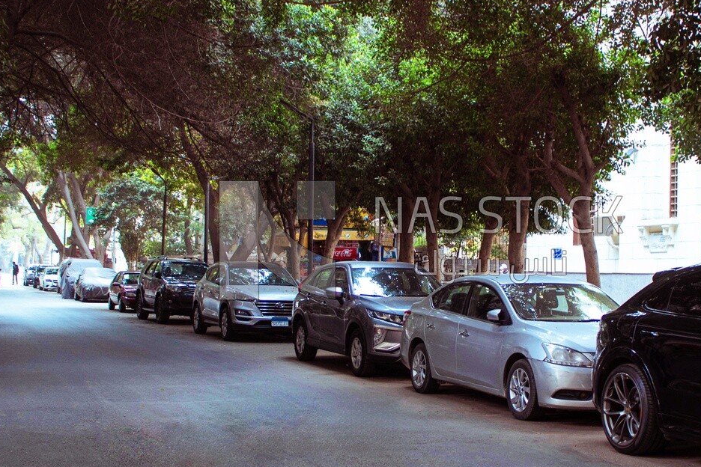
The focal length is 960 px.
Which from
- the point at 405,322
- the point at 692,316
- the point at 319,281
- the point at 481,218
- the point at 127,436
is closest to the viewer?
the point at 692,316

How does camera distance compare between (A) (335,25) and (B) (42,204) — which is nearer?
(A) (335,25)

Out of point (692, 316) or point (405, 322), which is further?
point (405, 322)

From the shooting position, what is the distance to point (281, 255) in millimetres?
47046

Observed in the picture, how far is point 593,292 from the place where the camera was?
11.6 m

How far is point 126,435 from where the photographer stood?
900 cm

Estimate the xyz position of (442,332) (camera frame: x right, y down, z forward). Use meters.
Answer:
(1.13, 1.23, 11.85)

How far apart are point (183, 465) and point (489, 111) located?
14033 millimetres

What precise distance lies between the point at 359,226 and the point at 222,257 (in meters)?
5.85

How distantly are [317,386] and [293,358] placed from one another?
4.30 meters

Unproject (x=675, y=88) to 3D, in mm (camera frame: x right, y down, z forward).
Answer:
(4155, -1859, 12102)

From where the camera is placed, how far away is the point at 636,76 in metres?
17.8

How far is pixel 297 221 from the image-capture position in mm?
34643

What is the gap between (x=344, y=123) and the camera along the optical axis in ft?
90.3

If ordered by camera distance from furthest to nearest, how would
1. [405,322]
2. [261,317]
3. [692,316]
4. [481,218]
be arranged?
[481,218] → [261,317] → [405,322] → [692,316]

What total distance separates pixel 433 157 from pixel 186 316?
34.6 ft

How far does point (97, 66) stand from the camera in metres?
20.3

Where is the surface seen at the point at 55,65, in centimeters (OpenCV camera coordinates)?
(-698, -400, 2354)

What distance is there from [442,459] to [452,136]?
17.2 metres

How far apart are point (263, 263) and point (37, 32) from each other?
22.5ft

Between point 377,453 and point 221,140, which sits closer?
point 377,453

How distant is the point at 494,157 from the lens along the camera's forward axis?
23.2 meters

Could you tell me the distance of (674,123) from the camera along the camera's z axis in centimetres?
2170
